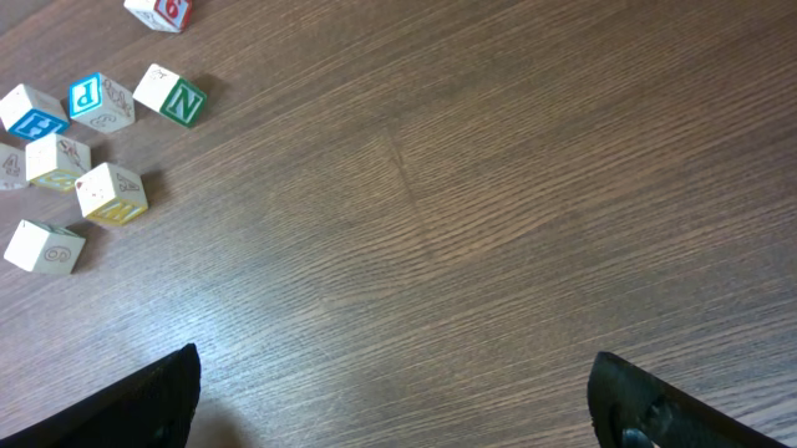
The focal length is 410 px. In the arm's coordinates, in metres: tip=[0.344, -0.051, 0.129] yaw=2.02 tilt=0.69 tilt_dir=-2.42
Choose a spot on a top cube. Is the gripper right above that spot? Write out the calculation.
Top cube: at (34, 118)
Going straight down, the gripper lands at: (449, 340)
Offset right in the image ≈ -0.326 m
Offset up in the image ≈ 0.166 m
Image right, in the arm's axes = (cos(yaw), sin(yaw)) = (cos(2.02), sin(2.02)) = (-0.434, 0.901)
Image up, in the arm's axes = (-sin(yaw), cos(yaw)) = (-0.901, -0.434)
Move = offset right × image right + offset up × image up = -0.326 × (-0.434, 0.901) + 0.166 × (-0.901, -0.434) = (-0.008, -0.366) m
Goal = tip + move = (0.344, -0.051) + (-0.008, -0.366) = (0.336, -0.417) m
Distance to move = √((-0.008)² + (-0.366)²) = 0.366 m
Lined up (within 0.02 m)? 0.366 ≥ 0.02, so no
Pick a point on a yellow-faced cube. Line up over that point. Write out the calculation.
Yellow-faced cube: at (112, 198)
Going straight down, the gripper lands at: (449, 340)
Offset right in the image ≈ -0.226 m
Offset up in the image ≈ 0.091 m
Image right, in the arm's axes = (cos(yaw), sin(yaw)) = (cos(2.02), sin(2.02)) = (-0.434, 0.901)
Image up, in the arm's axes = (-sin(yaw), cos(yaw)) = (-0.901, -0.434)
Move = offset right × image right + offset up × image up = -0.226 × (-0.434, 0.901) + 0.091 × (-0.901, -0.434) = (0.016, -0.243) m
Goal = tip + move = (0.344, -0.051) + (0.016, -0.243) = (0.360, -0.294) m
Distance to move = √(0.016² + (-0.243)²) = 0.244 m
Lined up already (within 0.02 m)? 0.244 ≥ 0.02, so no
